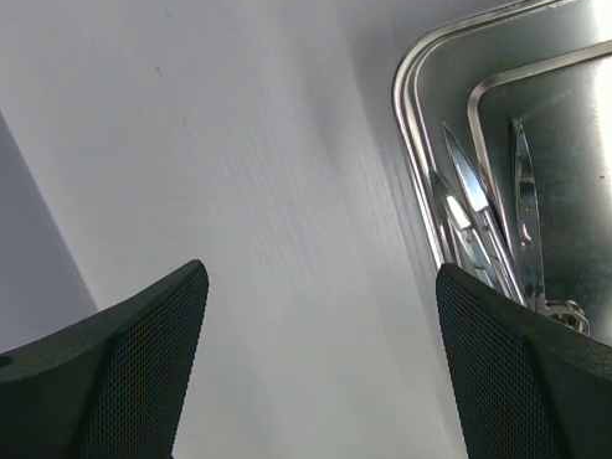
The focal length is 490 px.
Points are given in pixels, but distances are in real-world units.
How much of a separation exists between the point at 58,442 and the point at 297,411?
0.973ft

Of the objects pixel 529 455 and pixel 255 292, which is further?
pixel 255 292

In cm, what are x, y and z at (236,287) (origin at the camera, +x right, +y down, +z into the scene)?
(-4.5, 3.7, 31.9)

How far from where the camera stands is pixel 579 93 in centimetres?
22.4

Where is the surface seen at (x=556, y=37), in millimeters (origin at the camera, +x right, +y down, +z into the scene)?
(117, -90, 217)

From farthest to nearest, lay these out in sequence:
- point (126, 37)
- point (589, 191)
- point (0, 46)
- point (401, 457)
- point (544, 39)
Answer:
point (401, 457) → point (0, 46) → point (126, 37) → point (589, 191) → point (544, 39)

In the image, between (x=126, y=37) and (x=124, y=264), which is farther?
(x=124, y=264)

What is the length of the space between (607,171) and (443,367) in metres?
0.15

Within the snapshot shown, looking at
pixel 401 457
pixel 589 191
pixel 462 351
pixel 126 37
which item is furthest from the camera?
pixel 401 457

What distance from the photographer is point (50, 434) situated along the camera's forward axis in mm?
69

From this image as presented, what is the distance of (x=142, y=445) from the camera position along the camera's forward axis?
0.339 ft

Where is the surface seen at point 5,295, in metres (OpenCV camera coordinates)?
(-0.209, 0.046, 0.345)

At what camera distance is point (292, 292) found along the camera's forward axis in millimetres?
310

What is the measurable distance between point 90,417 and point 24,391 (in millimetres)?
19

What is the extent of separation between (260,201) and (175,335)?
17.3cm

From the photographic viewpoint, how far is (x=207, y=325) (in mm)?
338

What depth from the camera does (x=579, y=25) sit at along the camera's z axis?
0.21m

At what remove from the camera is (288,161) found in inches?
10.85

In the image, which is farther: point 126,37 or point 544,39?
point 126,37

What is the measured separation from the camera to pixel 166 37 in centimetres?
26.4

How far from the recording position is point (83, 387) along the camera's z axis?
78 mm

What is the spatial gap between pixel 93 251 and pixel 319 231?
16.1cm

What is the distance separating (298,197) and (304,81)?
6.7 centimetres
